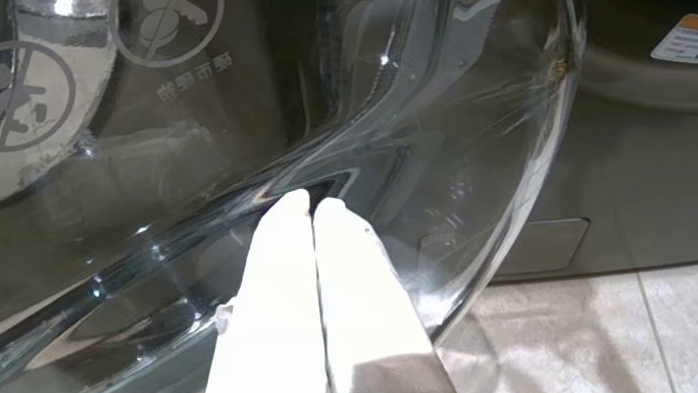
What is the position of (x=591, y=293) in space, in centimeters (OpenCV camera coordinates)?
(27.8, 11.4, 81.1)

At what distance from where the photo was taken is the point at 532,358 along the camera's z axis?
77.1 centimetres

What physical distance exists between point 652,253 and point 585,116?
0.29 metres

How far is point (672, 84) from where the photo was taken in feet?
1.89

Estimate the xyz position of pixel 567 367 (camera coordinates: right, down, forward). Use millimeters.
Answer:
(240, 191, 763)

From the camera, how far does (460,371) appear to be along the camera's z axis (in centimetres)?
76.3

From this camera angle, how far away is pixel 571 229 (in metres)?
0.72

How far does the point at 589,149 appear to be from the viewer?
2.009ft

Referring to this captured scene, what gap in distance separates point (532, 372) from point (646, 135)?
0.977 feet

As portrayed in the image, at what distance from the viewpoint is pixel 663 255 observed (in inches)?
31.19

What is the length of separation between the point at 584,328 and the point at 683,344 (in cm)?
10.1

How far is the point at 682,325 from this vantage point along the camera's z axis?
784 millimetres

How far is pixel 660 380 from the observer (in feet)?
2.46

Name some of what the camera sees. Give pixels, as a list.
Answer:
- open door [4,195]
